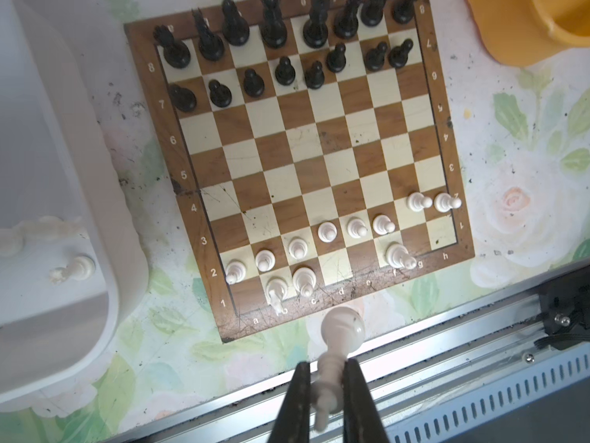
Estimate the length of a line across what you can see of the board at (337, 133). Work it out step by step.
Actual span ≈ 23.8 cm
Endpoints: (172, 184), (447, 100)
Span in pixels = √((447 − 172)² + (184 − 100)²) = 288 px
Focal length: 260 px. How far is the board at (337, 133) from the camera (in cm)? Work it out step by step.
Distance = focal length × actual span ÷ span in pixels = 260 × 23.8 ÷ 288 = 21.5 cm
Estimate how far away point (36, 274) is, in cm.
21.0
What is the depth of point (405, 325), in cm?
26.5
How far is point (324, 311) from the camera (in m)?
0.249
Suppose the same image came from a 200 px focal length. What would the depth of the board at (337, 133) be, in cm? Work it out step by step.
Distance = focal length × actual span ÷ span in pixels = 200 × 23.8 ÷ 288 = 16.5 cm
